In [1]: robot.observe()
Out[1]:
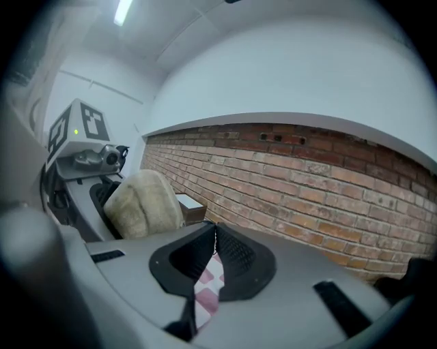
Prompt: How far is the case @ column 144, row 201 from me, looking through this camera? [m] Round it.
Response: 0.07 metres

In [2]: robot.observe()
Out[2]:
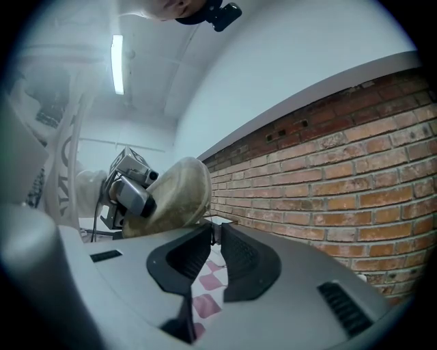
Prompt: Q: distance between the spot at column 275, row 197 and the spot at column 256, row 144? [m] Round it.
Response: 0.32 metres

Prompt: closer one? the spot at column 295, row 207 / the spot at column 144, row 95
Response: the spot at column 295, row 207

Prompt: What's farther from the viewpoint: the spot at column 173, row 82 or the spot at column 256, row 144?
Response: the spot at column 173, row 82

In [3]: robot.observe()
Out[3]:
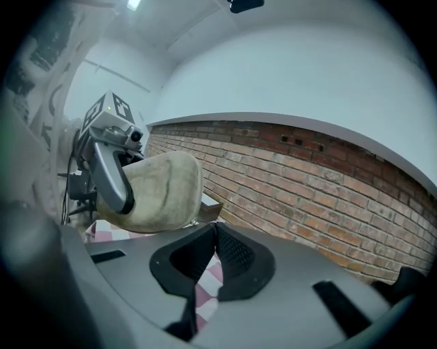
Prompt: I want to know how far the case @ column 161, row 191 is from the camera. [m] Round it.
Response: 0.08 metres

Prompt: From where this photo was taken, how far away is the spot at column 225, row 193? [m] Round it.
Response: 0.64 metres

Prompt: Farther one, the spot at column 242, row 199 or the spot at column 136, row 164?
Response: the spot at column 242, row 199

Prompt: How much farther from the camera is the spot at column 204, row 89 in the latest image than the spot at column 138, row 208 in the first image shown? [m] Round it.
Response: 0.68 metres

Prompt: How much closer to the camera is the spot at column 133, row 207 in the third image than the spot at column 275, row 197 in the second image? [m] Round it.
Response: 0.38 metres

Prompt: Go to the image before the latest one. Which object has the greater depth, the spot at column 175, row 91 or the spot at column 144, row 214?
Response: the spot at column 175, row 91

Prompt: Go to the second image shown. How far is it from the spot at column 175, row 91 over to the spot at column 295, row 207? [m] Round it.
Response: 2.65 metres

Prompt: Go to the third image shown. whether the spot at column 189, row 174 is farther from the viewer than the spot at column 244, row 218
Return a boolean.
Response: false

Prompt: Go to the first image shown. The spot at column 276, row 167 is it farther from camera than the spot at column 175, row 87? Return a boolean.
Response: false

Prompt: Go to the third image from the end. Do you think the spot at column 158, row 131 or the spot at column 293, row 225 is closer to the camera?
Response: the spot at column 293, row 225

